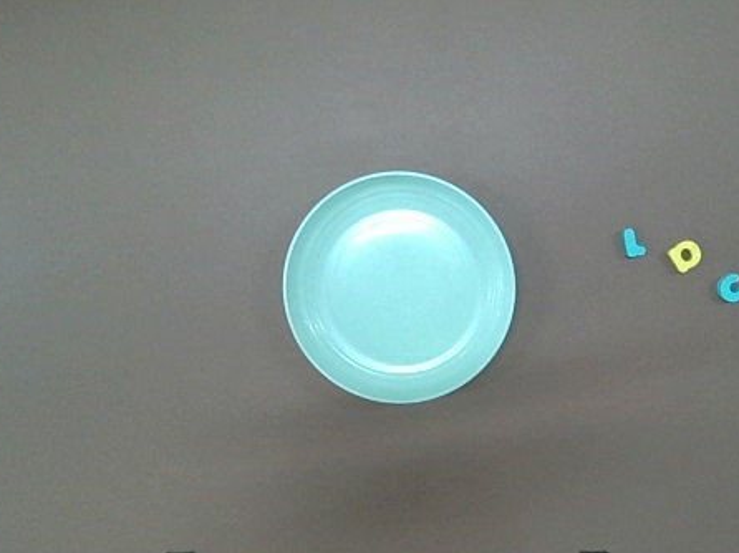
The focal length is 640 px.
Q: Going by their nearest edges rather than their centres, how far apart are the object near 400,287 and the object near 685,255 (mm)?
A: 141 mm
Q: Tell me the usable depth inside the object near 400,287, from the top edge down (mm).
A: 18 mm
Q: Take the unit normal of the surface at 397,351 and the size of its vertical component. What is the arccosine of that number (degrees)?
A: 2°
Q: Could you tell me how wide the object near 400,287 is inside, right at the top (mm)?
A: 184 mm
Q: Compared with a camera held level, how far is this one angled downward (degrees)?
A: 84°
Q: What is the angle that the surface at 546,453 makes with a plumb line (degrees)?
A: 90°
